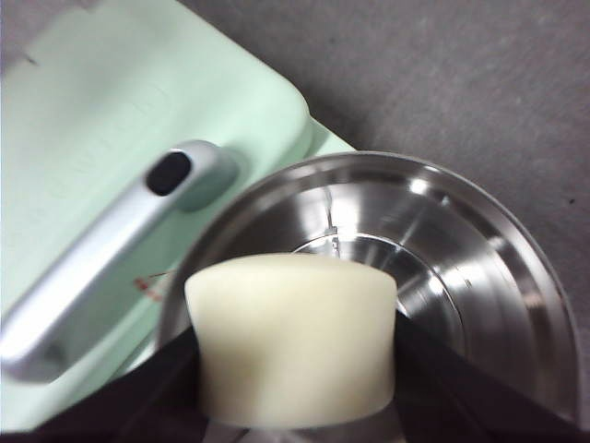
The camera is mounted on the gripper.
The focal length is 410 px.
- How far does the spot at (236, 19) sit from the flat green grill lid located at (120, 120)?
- Roughly 170 mm
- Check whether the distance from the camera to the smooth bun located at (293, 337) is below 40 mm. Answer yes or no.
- No
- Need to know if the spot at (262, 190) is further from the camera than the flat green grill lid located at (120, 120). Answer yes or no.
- No
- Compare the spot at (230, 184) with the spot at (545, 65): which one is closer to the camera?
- The spot at (230, 184)
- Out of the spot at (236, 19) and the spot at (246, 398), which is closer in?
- The spot at (246, 398)
